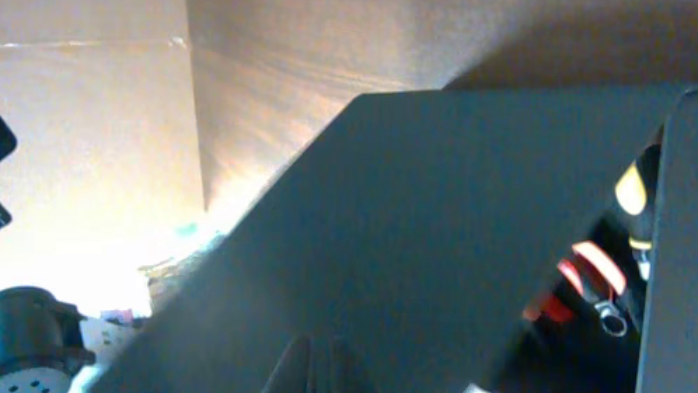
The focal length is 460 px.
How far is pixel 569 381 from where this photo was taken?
0.29 m

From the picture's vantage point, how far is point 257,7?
0.62 m

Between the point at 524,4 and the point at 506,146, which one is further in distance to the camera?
the point at 524,4

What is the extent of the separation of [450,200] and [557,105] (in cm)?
8.0

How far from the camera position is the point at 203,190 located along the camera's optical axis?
103.4 centimetres

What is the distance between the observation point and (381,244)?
0.583 ft

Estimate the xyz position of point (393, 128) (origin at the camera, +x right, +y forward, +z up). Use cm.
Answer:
(2.6, 27.1, 4.0)

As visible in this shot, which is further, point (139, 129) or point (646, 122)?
point (139, 129)

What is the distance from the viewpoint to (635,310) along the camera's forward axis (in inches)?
10.65

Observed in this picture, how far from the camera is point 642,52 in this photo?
0.25 metres

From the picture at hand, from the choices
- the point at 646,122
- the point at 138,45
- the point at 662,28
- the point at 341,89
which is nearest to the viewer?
the point at 646,122

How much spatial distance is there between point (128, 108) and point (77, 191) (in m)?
0.20

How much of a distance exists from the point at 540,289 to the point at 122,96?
927 millimetres

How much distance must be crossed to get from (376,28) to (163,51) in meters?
0.62

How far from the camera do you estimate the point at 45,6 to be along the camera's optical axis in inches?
29.99

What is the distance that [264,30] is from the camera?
2.034 ft

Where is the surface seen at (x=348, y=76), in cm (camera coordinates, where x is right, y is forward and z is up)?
(-0.1, 47.9, 12.6)

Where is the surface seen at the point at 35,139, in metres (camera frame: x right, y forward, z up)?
(-0.602, 0.831, 0.109)

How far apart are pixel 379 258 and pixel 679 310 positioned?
14.4 centimetres

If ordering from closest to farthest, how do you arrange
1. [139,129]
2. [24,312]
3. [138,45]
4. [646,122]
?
[646,122], [24,312], [138,45], [139,129]

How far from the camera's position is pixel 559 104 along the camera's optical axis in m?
0.22

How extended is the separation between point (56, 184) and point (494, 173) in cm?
94.7
